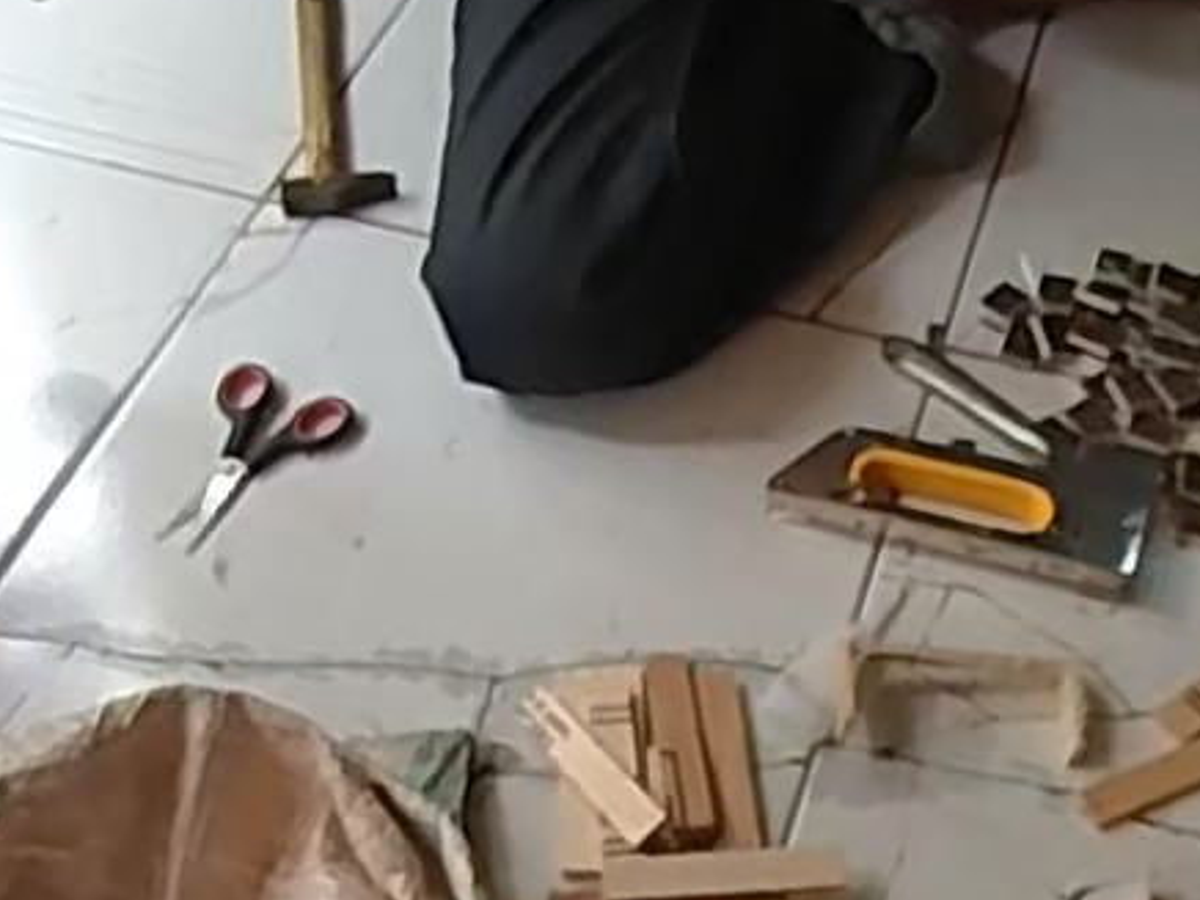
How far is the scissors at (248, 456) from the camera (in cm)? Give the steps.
Opposite edges: (162, 536), (356, 406)
True size across the view ≈ 11.9 cm
Size in pixels = √((356 − 162)² + (536 − 406)²) = 234 px
Focal length ≈ 1760 px
Depth = focal length × true size / size in pixels = 1760 × 11.9 / 234 = 89.5 cm
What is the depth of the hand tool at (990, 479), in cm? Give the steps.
Opposite edges: (772, 474), (1144, 572)
True size across the view ≈ 19.0 cm
Size in pixels = √((1144 − 772)² + (572 − 474)²) = 385 px
Depth = focal length × true size / size in pixels = 1760 × 19.0 / 385 = 86.9 cm
